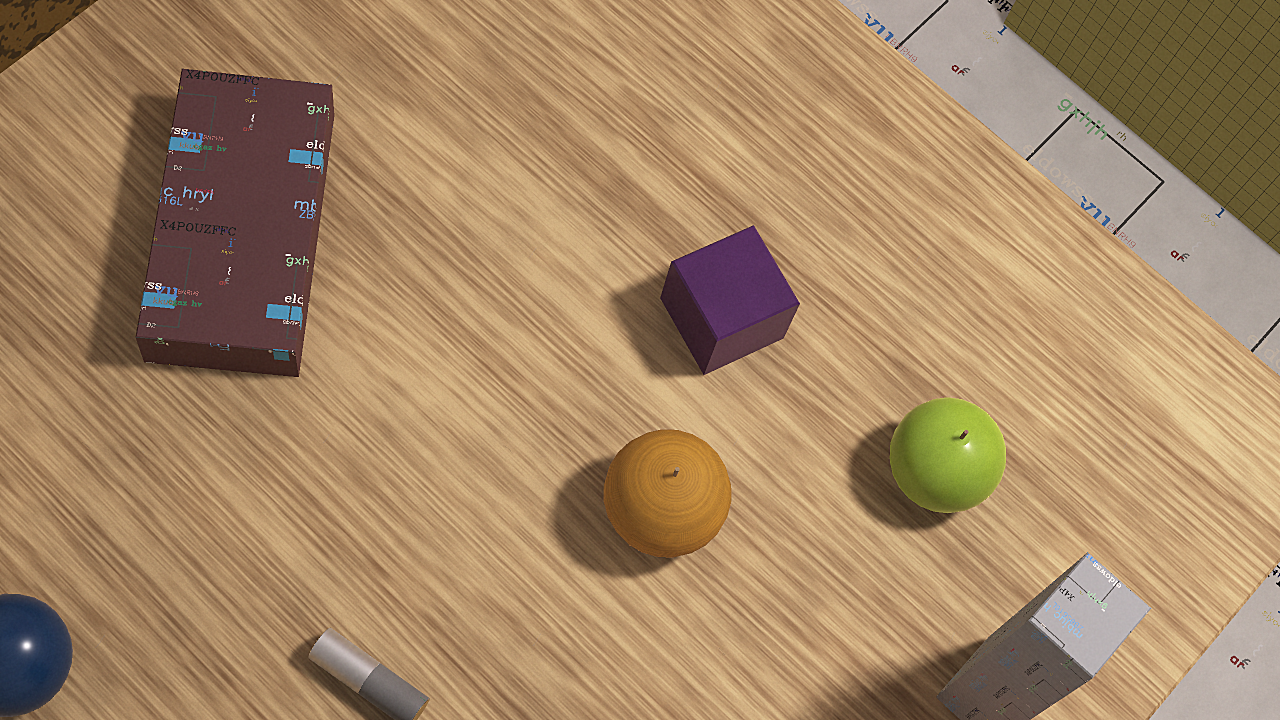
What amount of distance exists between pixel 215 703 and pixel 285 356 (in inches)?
8.00

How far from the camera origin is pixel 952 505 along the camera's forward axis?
3.723 ft

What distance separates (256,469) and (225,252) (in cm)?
13.0

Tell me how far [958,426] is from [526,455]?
258 millimetres

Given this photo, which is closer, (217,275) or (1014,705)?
(1014,705)

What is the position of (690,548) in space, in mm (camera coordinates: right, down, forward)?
(29, 108, 1105)

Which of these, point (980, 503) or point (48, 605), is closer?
point (48, 605)

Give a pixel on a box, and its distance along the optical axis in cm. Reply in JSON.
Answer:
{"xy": [237, 224], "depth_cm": 114.8}

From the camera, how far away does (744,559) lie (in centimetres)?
114.9

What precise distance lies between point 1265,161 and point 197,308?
146.7 cm

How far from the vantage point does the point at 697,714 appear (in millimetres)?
1111

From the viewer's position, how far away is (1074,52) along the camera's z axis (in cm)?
231.6

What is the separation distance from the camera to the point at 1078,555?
117.3 cm

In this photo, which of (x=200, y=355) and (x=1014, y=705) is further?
(x=200, y=355)

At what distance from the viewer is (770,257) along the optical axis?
1161 mm

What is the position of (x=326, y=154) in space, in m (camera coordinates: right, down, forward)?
(-0.195, -0.128, 1.198)

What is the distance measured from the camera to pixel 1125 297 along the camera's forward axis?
1.243 meters

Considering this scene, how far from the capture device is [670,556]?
1.112 meters

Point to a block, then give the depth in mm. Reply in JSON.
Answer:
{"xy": [728, 299], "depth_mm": 1147}
